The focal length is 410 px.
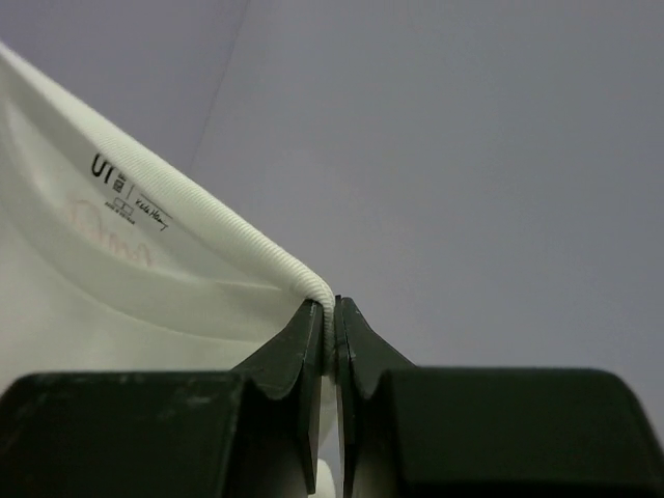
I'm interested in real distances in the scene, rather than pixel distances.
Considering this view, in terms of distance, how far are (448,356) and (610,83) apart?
0.42 meters

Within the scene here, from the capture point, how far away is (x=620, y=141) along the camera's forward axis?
0.49m

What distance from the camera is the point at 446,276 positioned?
0.62 m

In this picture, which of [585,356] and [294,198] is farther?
[294,198]

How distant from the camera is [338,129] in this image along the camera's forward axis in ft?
2.33

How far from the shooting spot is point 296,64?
0.75 m

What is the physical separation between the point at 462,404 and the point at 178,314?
0.460 feet

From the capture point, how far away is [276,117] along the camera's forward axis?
2.567 ft

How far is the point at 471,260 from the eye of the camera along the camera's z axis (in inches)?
23.66

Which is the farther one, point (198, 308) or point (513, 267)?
point (513, 267)

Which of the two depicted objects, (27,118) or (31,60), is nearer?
(27,118)

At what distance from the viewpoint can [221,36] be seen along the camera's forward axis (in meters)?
0.80

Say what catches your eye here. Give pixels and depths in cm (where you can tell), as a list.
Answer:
- t-shirt [94,301]: 16.3 cm
- ribbed neck band [240,233]

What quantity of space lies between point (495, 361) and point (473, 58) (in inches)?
17.26

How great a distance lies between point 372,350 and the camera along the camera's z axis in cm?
9.2

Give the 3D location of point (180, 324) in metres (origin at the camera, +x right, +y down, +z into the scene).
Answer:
(-0.057, 0.029, 0.156)

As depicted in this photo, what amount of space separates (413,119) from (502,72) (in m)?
0.14

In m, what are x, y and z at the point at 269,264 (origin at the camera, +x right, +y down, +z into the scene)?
(-0.021, 0.006, 0.148)
